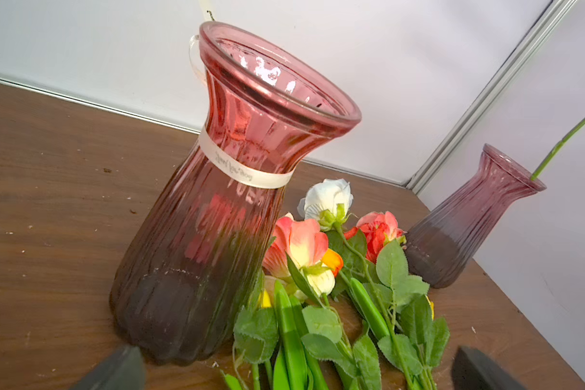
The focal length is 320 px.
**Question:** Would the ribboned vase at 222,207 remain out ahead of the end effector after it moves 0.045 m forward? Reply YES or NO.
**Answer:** YES

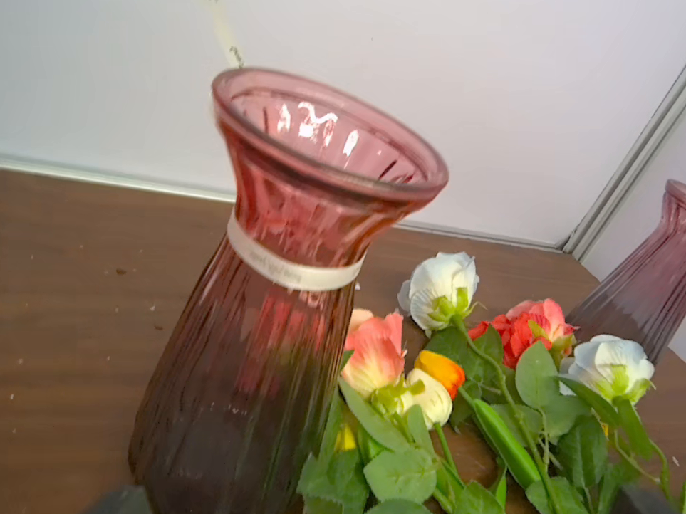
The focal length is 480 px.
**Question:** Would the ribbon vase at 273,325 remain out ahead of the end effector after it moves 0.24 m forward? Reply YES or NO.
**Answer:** NO

